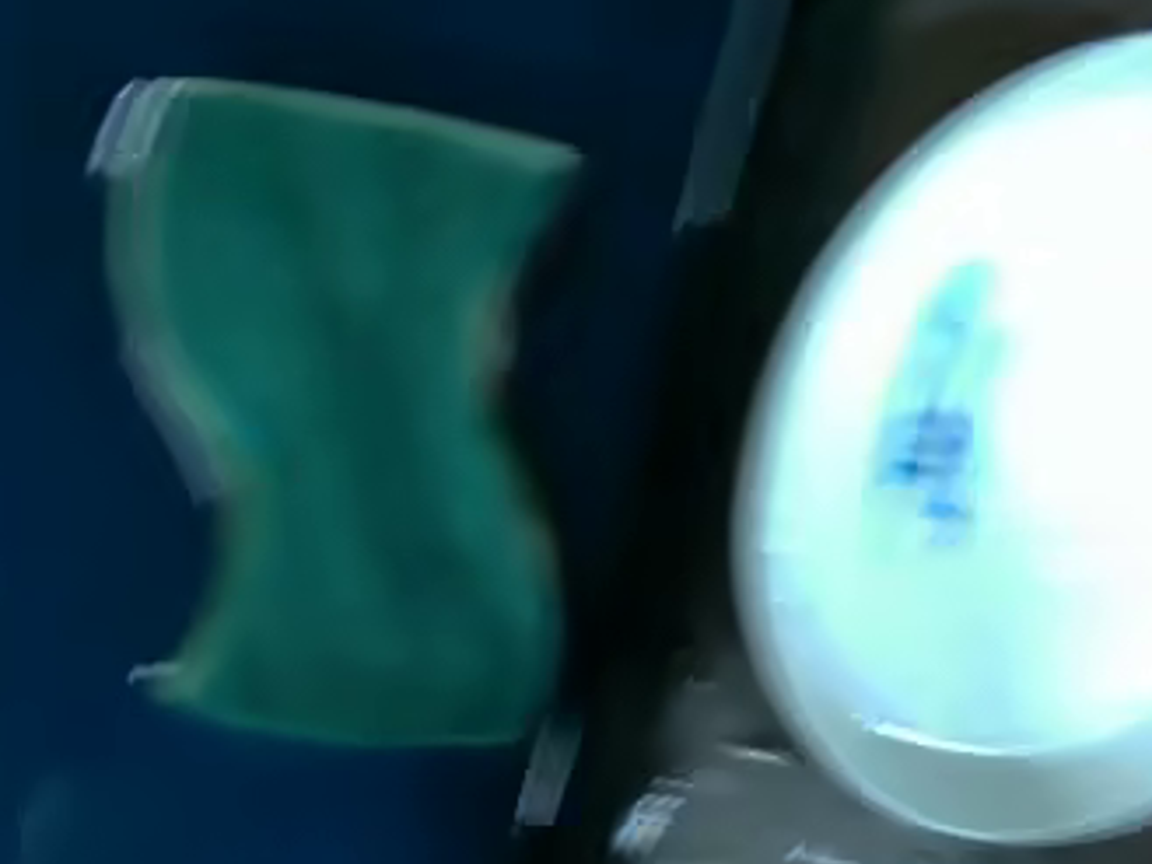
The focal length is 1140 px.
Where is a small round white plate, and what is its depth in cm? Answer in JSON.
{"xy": [1115, 442], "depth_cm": 26.9}
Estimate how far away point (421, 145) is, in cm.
18.2
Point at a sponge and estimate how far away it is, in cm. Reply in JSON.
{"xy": [327, 222], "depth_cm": 18.3}
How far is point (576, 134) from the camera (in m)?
0.214
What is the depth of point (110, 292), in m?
0.204
